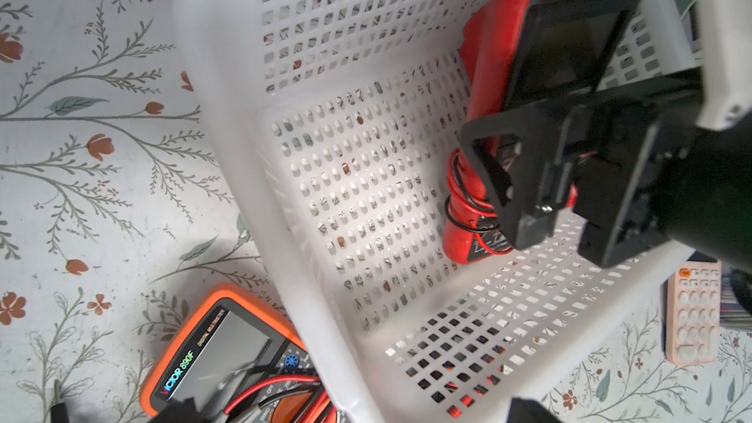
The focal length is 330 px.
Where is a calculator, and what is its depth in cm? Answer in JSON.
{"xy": [691, 313], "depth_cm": 38.1}
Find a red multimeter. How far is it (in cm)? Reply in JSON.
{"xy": [535, 20], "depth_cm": 15.4}
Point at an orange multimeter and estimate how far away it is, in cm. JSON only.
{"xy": [233, 370], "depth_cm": 19.9}
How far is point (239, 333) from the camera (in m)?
0.201
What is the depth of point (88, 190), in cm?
21.5
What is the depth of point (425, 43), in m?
0.282
